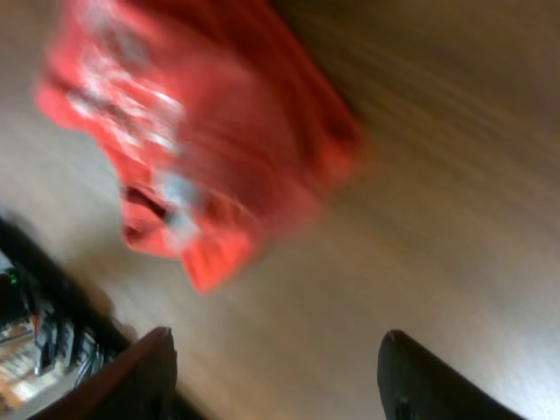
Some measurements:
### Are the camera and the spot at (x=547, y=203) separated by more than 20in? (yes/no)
no

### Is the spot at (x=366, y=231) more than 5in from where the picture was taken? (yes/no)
yes

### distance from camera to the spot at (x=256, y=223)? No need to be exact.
about 9in

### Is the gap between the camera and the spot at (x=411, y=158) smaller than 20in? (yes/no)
yes

